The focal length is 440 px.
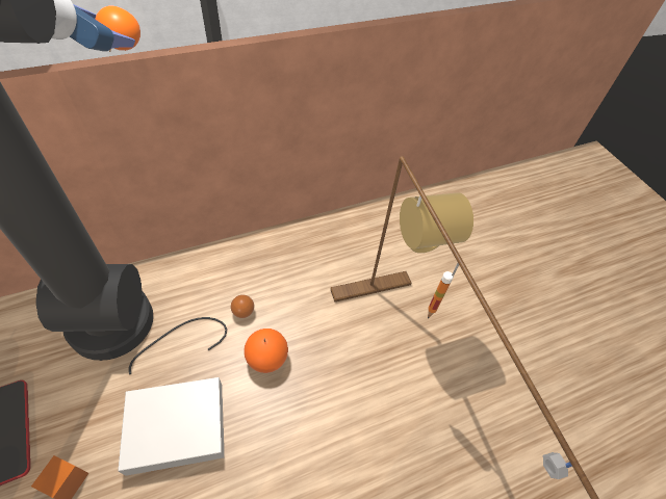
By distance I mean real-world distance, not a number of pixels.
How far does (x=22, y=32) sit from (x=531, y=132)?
1.10 meters

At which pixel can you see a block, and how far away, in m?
(59, 479), 0.592 m

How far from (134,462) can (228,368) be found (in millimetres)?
191

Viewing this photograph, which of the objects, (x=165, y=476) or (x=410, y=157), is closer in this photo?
(x=165, y=476)

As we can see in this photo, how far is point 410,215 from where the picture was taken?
606 millimetres

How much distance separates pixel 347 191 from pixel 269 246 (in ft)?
0.83

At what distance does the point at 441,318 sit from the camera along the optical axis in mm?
835

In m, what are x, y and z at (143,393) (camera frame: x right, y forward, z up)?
(-0.296, 0.683, -0.225)

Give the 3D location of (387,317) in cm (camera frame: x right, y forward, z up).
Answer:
(10.4, 82.9, -12.9)

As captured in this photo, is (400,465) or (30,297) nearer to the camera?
(400,465)

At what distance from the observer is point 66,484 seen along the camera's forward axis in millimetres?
598

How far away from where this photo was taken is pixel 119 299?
2.212 feet

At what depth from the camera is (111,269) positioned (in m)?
0.69

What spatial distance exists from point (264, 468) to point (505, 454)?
377 millimetres

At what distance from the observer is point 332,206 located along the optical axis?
42.15 inches

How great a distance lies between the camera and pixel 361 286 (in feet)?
2.80

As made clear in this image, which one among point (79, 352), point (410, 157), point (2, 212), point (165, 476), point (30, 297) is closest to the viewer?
point (2, 212)

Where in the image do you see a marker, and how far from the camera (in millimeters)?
(439, 293), 547 millimeters

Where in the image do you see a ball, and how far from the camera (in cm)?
(242, 306), 78.1 cm

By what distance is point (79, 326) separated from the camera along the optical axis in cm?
68.1

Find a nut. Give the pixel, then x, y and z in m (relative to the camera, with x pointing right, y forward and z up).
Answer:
(555, 466), at (0.196, 0.386, -0.191)
